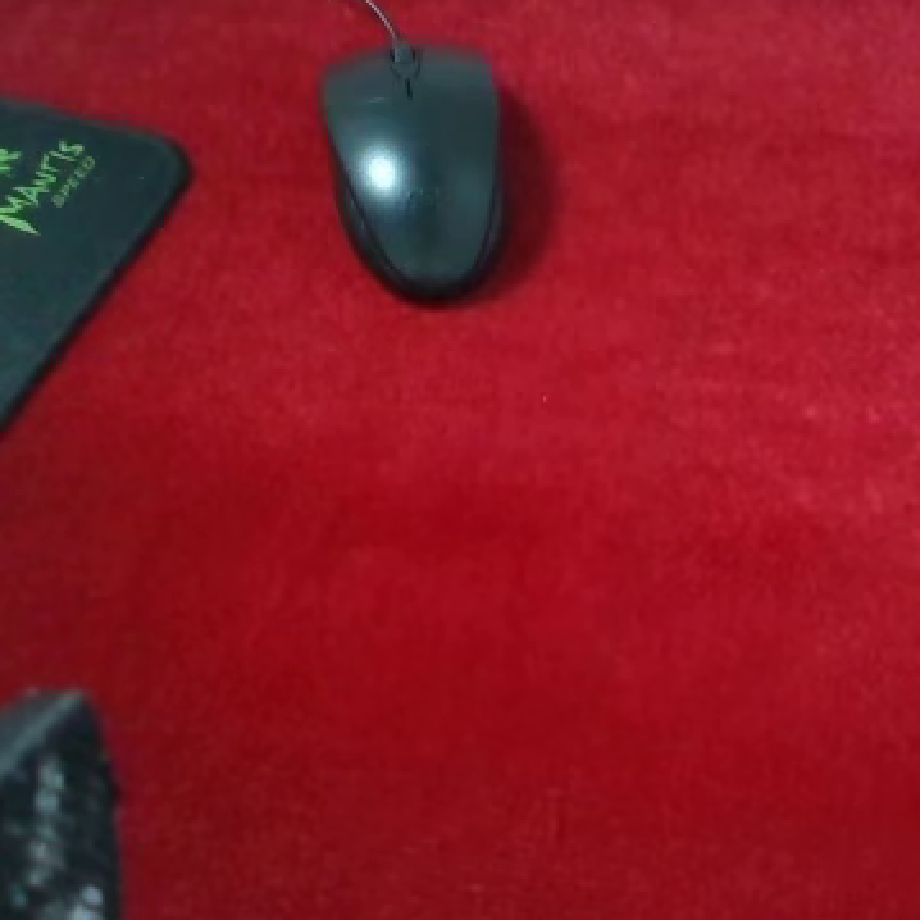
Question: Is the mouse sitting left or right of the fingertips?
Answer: Left

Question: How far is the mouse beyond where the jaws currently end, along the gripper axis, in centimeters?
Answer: Approx. 38.4 cm

